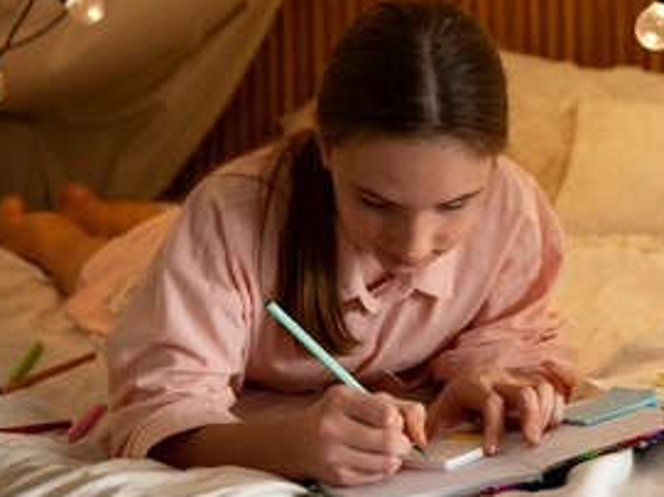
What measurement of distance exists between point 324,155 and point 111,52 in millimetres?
1676

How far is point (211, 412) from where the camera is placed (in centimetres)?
112

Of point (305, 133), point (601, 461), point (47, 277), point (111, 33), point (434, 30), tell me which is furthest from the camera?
point (111, 33)

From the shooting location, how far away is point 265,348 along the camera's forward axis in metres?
1.31

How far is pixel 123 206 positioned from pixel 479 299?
1256 millimetres

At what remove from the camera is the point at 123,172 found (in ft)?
10.1

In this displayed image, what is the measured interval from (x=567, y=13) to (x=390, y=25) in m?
1.84

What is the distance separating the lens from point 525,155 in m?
2.62

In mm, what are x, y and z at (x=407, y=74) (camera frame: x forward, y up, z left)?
(1091, 160, -70)

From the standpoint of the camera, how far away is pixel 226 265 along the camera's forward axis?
1200 mm

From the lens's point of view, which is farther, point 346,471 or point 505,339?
point 505,339

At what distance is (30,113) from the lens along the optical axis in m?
3.08

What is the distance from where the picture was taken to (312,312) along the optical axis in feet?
4.04

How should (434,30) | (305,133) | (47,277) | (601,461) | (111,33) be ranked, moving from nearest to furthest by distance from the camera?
1. (601,461)
2. (434,30)
3. (305,133)
4. (47,277)
5. (111,33)

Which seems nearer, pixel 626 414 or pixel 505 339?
pixel 626 414

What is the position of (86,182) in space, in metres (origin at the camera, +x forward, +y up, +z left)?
(3.15, 0.17, 0.63)

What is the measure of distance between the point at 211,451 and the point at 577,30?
2035mm

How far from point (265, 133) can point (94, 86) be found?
450 millimetres

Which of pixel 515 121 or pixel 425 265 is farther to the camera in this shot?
pixel 515 121

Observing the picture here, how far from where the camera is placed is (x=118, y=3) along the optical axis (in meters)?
2.50

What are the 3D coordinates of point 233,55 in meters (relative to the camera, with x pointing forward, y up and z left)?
(3.01, 0.49, 0.25)

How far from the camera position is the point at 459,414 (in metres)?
1.13

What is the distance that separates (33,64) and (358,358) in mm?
1519
